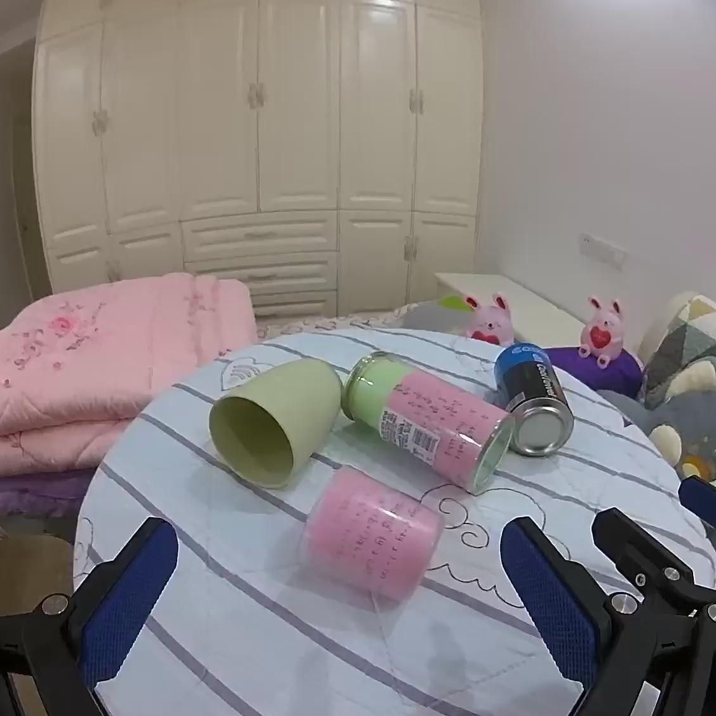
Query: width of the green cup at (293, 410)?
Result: Around 72 mm.
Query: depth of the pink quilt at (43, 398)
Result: Around 664 mm.
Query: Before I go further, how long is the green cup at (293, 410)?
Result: Around 116 mm.
